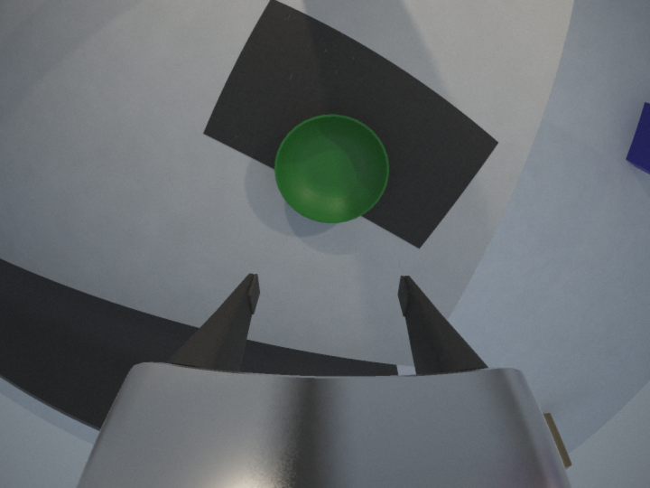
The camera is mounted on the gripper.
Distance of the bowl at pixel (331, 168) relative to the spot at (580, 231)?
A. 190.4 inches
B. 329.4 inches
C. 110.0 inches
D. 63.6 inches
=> D
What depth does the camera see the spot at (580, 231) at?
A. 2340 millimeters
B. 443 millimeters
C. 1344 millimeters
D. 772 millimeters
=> C
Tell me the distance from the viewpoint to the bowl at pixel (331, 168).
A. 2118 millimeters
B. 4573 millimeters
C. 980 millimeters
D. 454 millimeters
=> D
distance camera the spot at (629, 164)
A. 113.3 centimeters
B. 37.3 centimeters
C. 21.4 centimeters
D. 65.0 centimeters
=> A
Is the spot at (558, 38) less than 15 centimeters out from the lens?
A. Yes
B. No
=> B
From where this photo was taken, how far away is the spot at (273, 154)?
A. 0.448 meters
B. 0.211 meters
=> A
